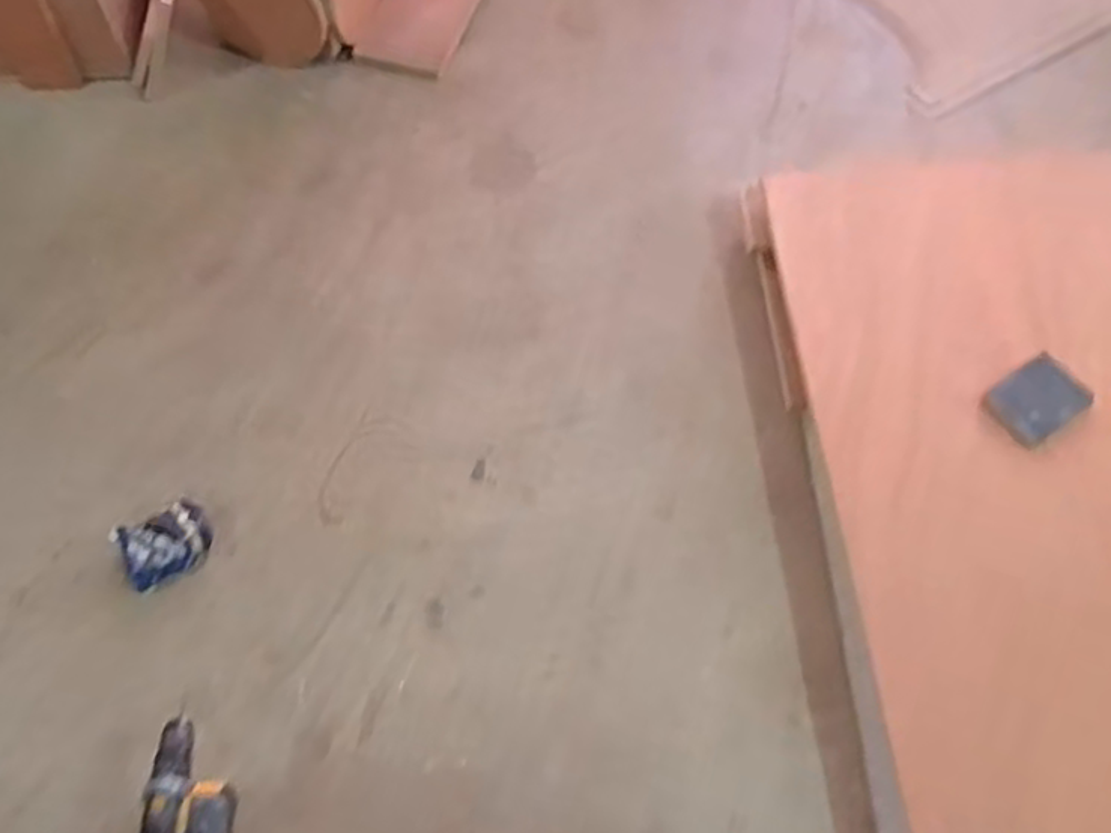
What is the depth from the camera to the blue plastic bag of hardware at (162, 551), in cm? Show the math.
Opposite edges: (121, 565), (211, 525)
True size parallel to the image plane ≈ 15.5 cm
Size in pixels = √((211 - 121)² + (565 - 525)²) = 98 px
Focal length ≈ 1000 px
Distance from the camera = focal length × true size / size in pixels = 1000 × 15.5 / 98 = 158.2 cm
